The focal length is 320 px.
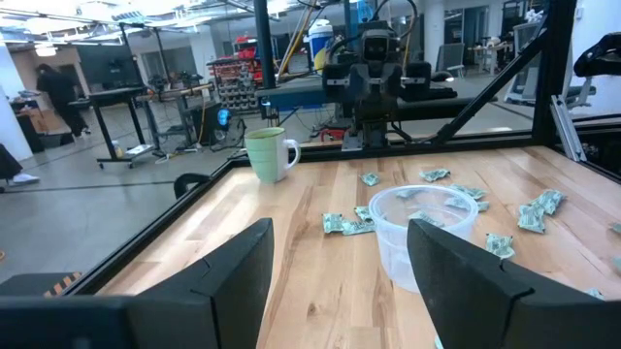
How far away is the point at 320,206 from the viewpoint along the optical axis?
44.4cm

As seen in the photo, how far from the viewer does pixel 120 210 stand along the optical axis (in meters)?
2.347

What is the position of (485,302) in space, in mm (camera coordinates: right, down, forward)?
(36, 26, 66)

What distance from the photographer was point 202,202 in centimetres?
50.4

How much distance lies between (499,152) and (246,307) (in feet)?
1.805

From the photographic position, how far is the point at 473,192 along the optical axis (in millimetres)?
416

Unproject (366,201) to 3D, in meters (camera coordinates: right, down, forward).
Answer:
(0.074, 0.032, 0.438)

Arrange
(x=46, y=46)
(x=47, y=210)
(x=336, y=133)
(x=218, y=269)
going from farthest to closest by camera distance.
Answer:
(x=46, y=46) > (x=47, y=210) > (x=336, y=133) > (x=218, y=269)

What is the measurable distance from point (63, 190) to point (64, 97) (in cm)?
129.1

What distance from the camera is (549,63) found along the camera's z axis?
21.43 inches

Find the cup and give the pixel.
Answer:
[395, 249]

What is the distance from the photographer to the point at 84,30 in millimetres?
3801

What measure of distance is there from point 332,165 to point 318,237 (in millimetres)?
213

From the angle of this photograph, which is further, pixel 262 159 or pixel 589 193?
pixel 262 159

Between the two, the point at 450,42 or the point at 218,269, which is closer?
the point at 218,269

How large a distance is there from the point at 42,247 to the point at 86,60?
1820mm

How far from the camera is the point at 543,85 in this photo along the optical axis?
1.814 ft

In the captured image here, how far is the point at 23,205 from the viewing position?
2696 millimetres
